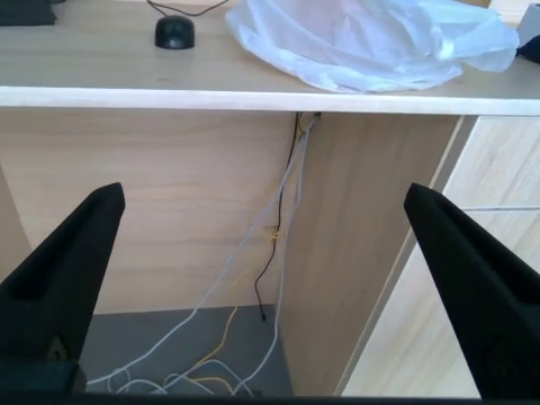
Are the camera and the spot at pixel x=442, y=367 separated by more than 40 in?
nope
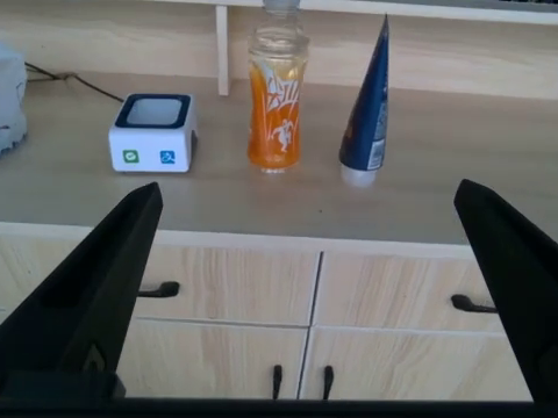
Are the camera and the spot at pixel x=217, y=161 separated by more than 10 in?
yep
